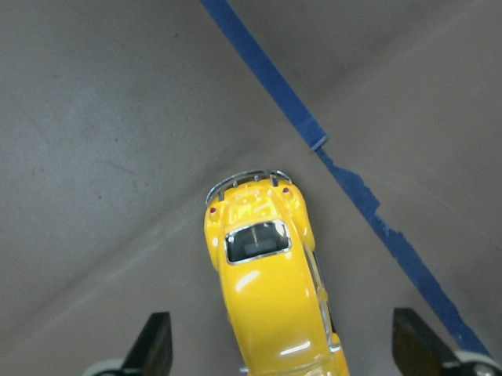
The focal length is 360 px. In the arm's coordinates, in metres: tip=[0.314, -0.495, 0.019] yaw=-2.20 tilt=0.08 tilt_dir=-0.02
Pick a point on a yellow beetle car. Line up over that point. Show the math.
Yellow beetle car: pixel (260, 240)
Where the gripper would land: (279, 319)
Offset right in the image ≈ -0.008 m
Offset up in the image ≈ 0.036 m
Image right, in the arm's axes = (cos(yaw), sin(yaw)) = (cos(-2.20), sin(-2.20)) = (-0.589, -0.808)
Image up, in the arm's axes = (-sin(yaw), cos(yaw)) = (0.808, -0.589)
Move = offset right * image right + offset up * image up = -0.008 * (-0.589, -0.808) + 0.036 * (0.808, -0.589) = (0.034, -0.015) m
New position = tip + move = (0.314, -0.495) + (0.034, -0.015) = (0.348, -0.510) m
Distance to move = sqrt(0.034^2 + (-0.015)^2) = 0.037 m
Lined up already (within 0.02 m)? 0.037 >= 0.02, so no
